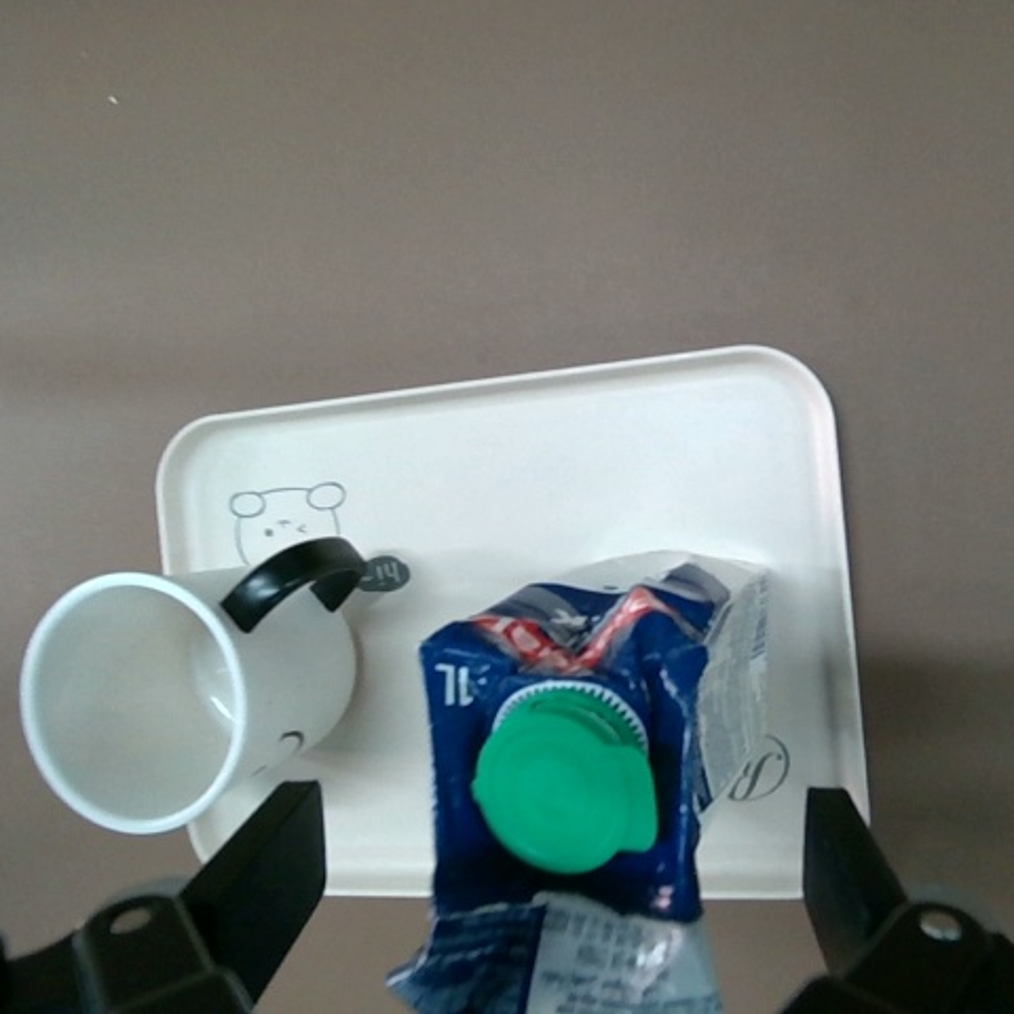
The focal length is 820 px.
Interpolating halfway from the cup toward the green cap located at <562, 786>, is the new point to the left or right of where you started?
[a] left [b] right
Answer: [b] right
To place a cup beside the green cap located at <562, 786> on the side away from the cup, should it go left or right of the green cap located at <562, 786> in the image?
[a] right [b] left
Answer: [a] right
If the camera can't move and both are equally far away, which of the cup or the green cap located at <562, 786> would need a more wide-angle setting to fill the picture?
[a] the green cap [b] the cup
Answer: [b] the cup
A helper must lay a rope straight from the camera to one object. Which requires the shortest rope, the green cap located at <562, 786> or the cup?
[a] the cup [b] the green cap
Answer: [b] the green cap
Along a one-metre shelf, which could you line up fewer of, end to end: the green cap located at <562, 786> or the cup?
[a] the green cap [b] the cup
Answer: [b] the cup
